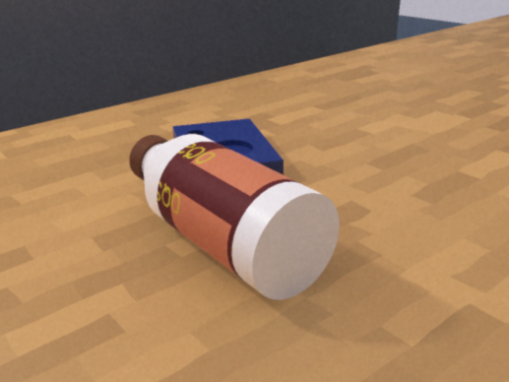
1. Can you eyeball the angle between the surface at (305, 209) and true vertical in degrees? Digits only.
0
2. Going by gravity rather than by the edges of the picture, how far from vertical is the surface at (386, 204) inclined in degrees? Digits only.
90
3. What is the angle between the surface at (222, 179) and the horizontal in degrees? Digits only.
28
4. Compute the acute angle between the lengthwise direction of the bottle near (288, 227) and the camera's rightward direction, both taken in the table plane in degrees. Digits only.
51
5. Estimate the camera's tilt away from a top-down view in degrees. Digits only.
64
